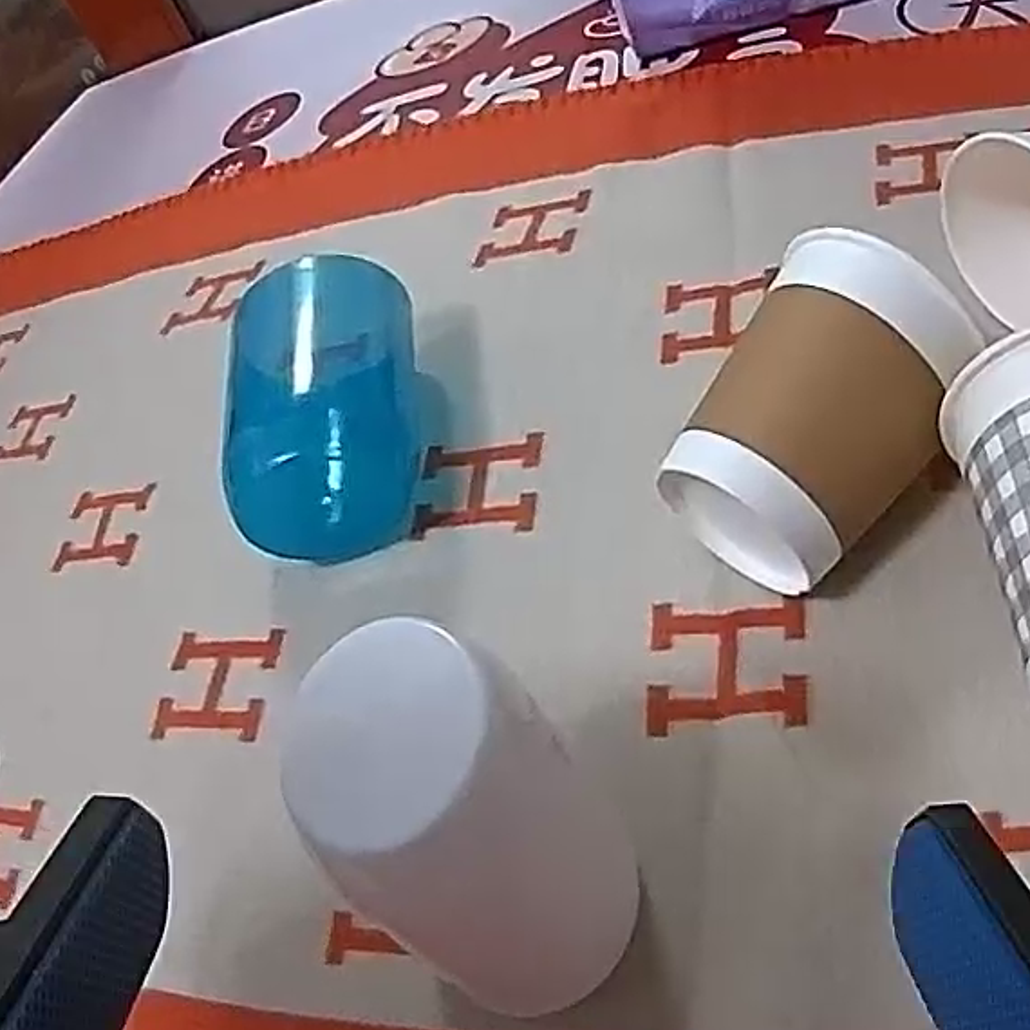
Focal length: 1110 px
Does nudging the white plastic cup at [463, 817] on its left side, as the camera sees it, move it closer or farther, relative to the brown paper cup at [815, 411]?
closer
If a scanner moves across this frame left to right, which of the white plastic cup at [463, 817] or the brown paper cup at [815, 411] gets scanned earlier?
the white plastic cup
